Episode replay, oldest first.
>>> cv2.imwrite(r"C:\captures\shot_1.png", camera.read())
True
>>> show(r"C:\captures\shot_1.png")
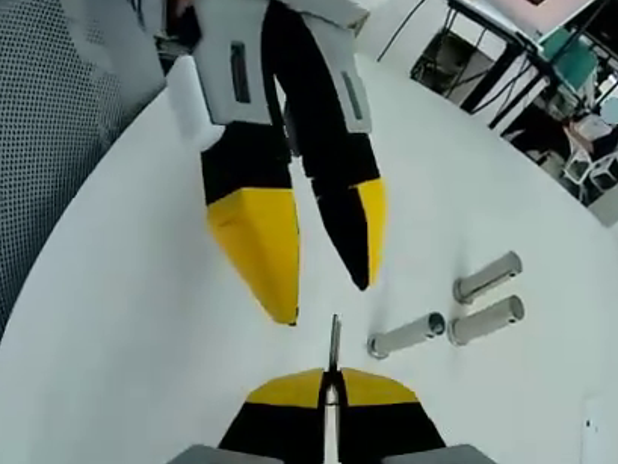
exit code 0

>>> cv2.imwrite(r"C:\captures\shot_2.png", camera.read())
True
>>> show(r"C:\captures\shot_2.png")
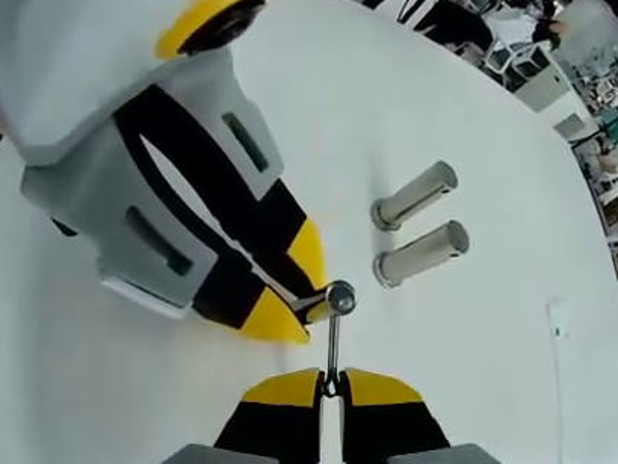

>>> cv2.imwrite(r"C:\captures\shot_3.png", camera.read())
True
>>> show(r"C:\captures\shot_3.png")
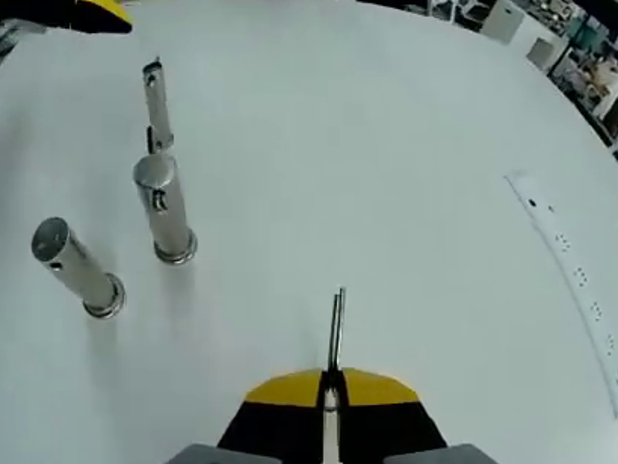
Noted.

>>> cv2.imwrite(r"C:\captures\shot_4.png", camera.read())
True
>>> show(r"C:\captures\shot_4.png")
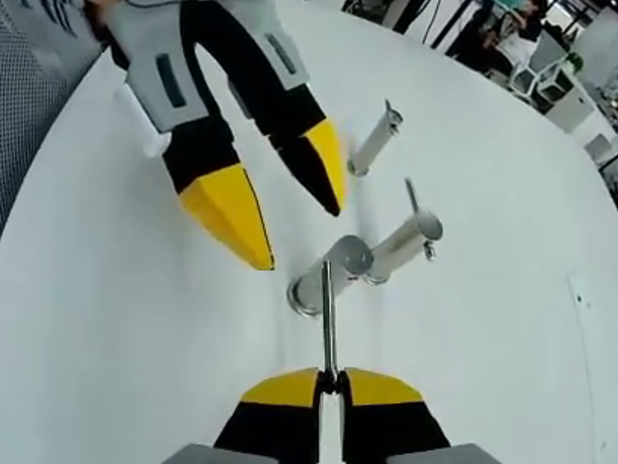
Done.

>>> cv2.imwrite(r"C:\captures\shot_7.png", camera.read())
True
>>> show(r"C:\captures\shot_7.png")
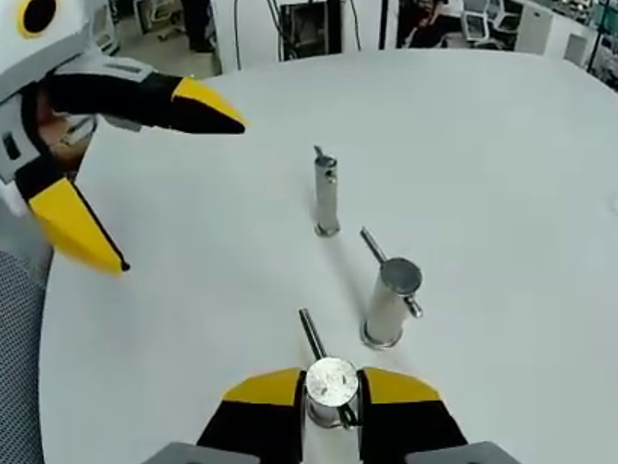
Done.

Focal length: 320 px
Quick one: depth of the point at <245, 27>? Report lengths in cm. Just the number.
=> 155
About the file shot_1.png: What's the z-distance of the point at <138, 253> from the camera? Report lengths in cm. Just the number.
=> 18
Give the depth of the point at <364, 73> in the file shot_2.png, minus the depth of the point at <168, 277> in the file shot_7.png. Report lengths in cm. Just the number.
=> 8
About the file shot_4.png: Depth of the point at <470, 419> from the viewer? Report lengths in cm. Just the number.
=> 18
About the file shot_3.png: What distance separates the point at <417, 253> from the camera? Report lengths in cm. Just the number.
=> 22
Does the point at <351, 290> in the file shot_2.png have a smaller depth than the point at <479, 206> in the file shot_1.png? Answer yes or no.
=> yes
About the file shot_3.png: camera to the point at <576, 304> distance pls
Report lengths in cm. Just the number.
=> 23
